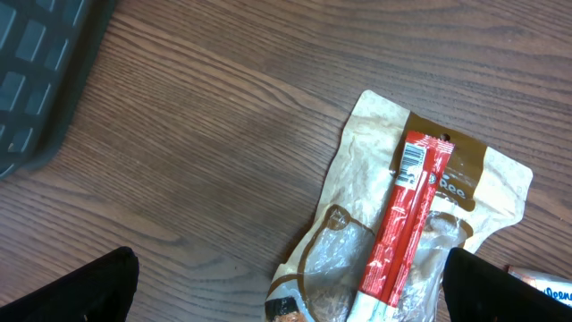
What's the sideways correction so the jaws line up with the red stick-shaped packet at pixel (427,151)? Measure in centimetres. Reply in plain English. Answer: The left/right gap between the gripper fingers and the red stick-shaped packet at pixel (427,151) measures 10.3 centimetres to the right.
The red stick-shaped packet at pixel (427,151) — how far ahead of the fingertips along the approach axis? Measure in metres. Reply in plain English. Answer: Projected onto the approach axis, the distance from the fingertips to the red stick-shaped packet at pixel (427,151) comes to 0.123 metres.
